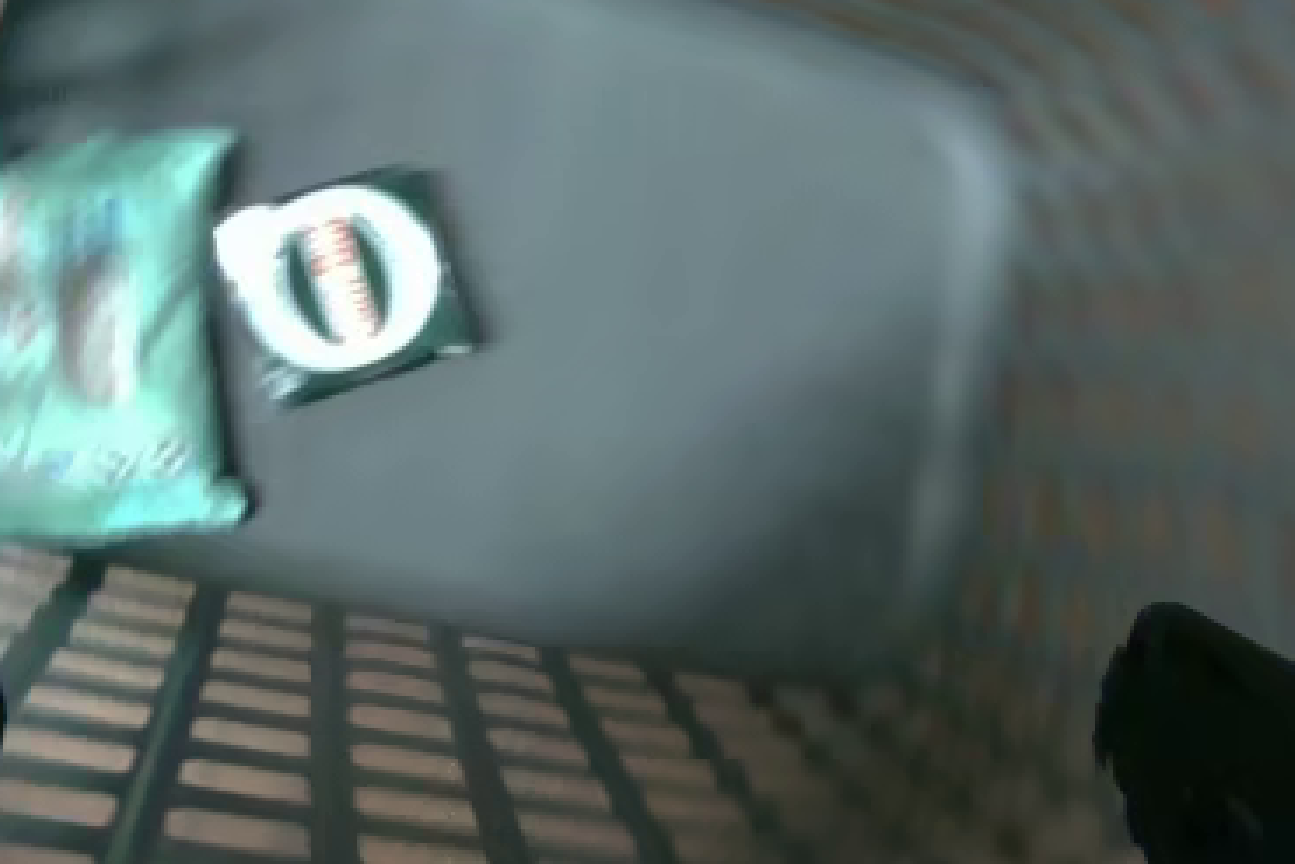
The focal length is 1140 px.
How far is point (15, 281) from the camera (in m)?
0.329
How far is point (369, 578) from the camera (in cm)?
36.9
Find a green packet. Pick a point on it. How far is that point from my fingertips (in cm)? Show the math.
Where the fingertips would meet: at (533, 673), depth ≈ 9.5 cm
Green packet: at (82, 232), depth ≈ 33.5 cm
Forward = object depth − fingertip depth = 33.5 − 9.5 = 24.0 cm
Right of the fingertips ≈ -13.6 cm
Down from the fingertips ≈ -4.5 cm
Distance = √(forward² + right² + down²) = √(24.0² + (-13.6)² + (-4.5)²) = 28.0 cm
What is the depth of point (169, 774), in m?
0.235
